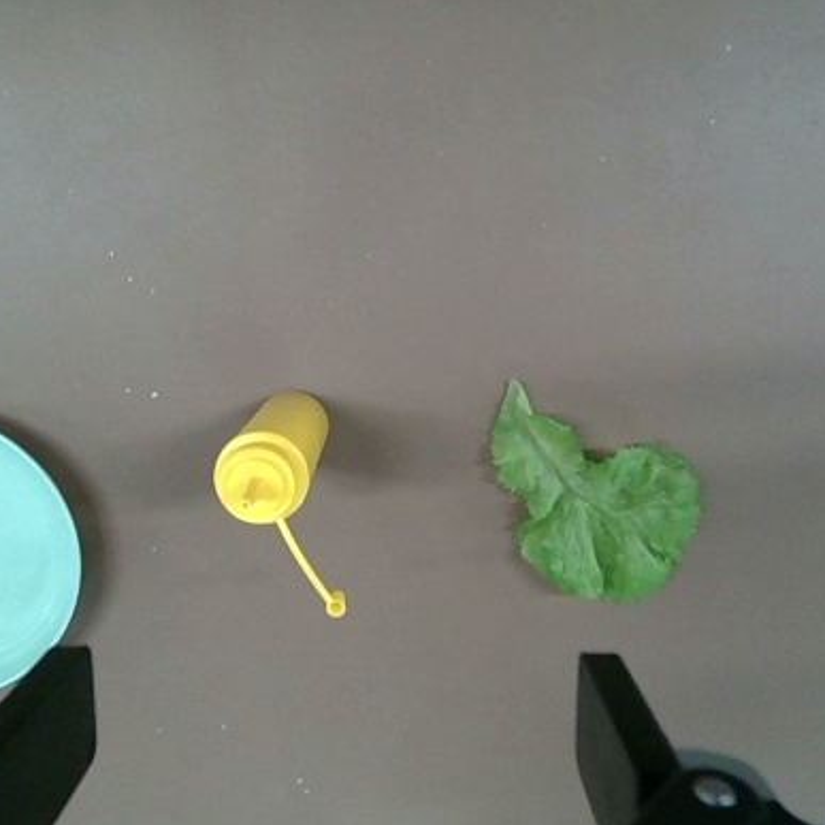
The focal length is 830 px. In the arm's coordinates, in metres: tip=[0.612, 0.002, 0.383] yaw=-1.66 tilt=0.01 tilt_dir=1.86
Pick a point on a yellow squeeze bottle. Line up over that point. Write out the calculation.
Yellow squeeze bottle: at (267, 463)
Spot straight below the gripper: (380, 391)
Gap right in the image ≈ -0.052 m
Gap up in the image ≈ -0.013 m
Image right, in the arm's axes = (cos(yaw), sin(yaw)) = (cos(-1.66), sin(-1.66)) = (-0.089, -0.996)
Image up, in the arm's axes = (-sin(yaw), cos(yaw)) = (0.996, -0.089)
Move = gap right × image right + gap up × image up = -0.052 × (-0.089, -0.996) + (-0.013) × (0.996, -0.089) = (-0.008, 0.053) m
New position = tip + move = (0.612, 0.002) + (-0.008, 0.053) = (0.604, 0.055) m
Length of the move = √((-0.008)² + 0.053²) = 0.054 m
Lined up already (within 0.02 m)? 0.054 ≥ 0.02, so no
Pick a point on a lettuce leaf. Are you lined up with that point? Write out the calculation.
Lettuce leaf: at (608, 527)
Spot straight below the gripper: (380, 391)
Gap right in the image ≈ 0.151 m
Gap up in the image ≈ -0.093 m
Image right, in the arm's axes = (cos(yaw), sin(yaw)) = (cos(-1.66), sin(-1.66)) = (-0.089, -0.996)
Image up, in the arm's axes = (-sin(yaw), cos(yaw)) = (0.996, -0.089)
Move = gap right × image right + gap up × image up = 0.151 × (-0.089, -0.996) + (-0.093) × (0.996, -0.089) = (-0.106, -0.142) m
New position = tip + move = (0.612, 0.002) + (-0.106, -0.142) = (0.506, -0.140) m
Length of the move = √((-0.106)² + (-0.142)²) = 0.177 m
Lined up (within 0.02 m)? 0.177 ≥ 0.02, so no
